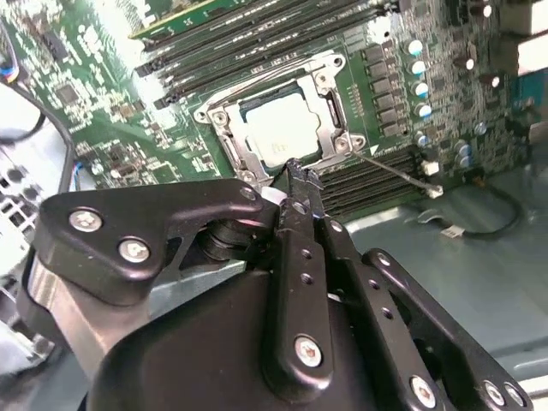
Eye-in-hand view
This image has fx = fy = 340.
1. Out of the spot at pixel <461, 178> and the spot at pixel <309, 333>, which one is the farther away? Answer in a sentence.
Looking at the spot at pixel <461, 178> and the spot at pixel <309, 333>, the one further back is the spot at pixel <461, 178>.
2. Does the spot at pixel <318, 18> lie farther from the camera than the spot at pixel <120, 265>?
Yes
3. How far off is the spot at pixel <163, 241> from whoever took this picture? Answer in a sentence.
Looking through the camera, the spot at pixel <163, 241> is about 7.6 centimetres away.
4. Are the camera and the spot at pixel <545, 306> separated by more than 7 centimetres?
Yes
